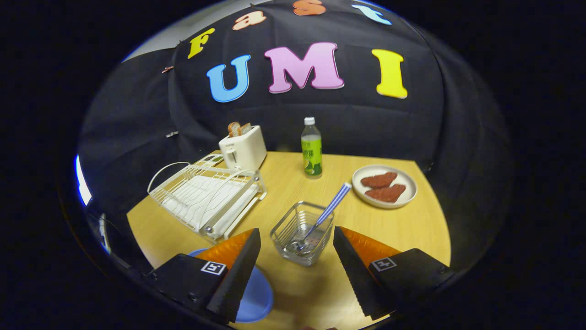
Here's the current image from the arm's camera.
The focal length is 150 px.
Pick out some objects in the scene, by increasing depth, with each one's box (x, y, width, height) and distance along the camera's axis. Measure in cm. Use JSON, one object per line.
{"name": "blue handled utensil", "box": [293, 183, 59, 68], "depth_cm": 26.1}
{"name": "brown meat patty", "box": [365, 184, 41, 19], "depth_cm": 33.4}
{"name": "white plate", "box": [352, 165, 65, 44], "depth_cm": 38.6}
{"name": "brown meat patty", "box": [361, 172, 36, 16], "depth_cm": 39.1}
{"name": "green labeled plastic bottle", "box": [301, 117, 22, 62], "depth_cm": 41.3}
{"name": "white dish rack", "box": [147, 162, 120, 81], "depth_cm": 42.0}
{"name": "white toaster", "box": [219, 126, 48, 44], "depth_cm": 50.0}
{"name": "colorful foam letter", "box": [265, 42, 79, 52], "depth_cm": 51.5}
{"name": "bread slice", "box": [228, 122, 13, 15], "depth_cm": 54.4}
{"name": "colorful foam letter", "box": [206, 55, 45, 48], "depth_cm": 67.4}

